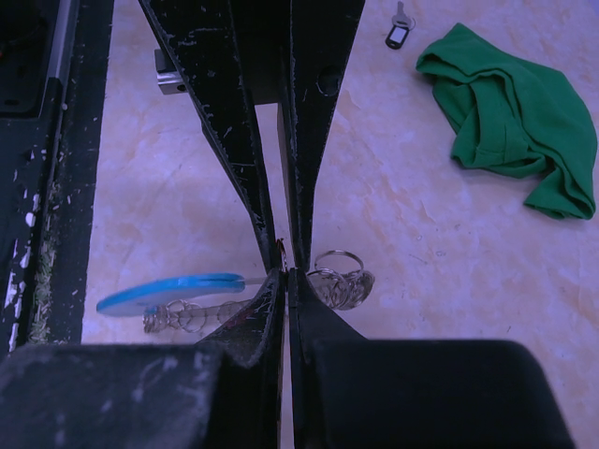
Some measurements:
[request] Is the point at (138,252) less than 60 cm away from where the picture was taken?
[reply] yes
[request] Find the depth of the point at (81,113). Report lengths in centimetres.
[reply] 35
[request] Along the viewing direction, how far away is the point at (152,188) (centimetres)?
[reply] 32
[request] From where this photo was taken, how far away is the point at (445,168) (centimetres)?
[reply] 39
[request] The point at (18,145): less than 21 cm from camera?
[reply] no
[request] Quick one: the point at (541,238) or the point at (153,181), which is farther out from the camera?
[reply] point at (541,238)
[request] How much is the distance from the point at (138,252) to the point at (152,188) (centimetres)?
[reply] 6
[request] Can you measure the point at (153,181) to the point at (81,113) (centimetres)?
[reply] 10
